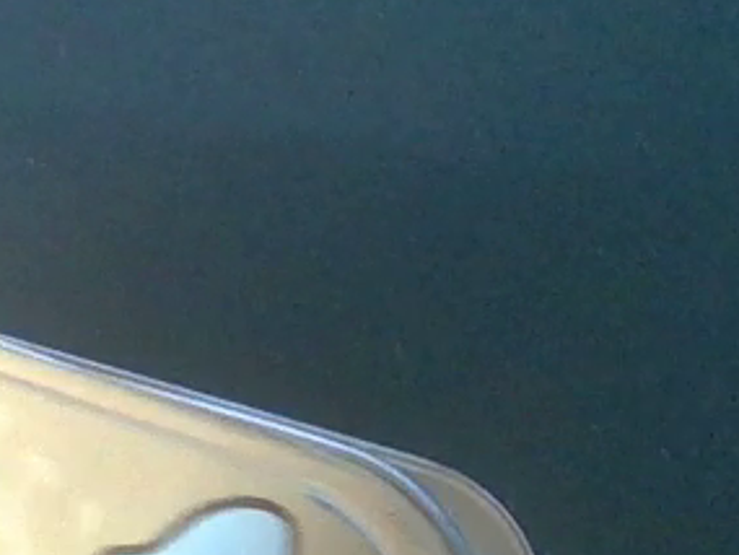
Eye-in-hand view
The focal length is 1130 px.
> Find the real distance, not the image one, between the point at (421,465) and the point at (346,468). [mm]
The distance from the point at (421,465) to the point at (346,468) is 54 mm.
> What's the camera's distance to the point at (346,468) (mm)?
Seen from the camera, the point at (346,468) lies at a depth of 116 mm.
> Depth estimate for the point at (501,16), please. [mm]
The distance between the lens and the point at (501,16) is 178 mm.
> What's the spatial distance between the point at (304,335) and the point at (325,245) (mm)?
The Euclidean distance from the point at (304,335) to the point at (325,245) measures 15 mm.
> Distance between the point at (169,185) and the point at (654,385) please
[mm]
Measured point to point, the point at (169,185) and the point at (654,385) are 84 mm apart.
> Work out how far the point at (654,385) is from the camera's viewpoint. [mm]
The point at (654,385) has a depth from the camera of 163 mm.
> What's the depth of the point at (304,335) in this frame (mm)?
Looking through the camera, the point at (304,335) is about 179 mm away.
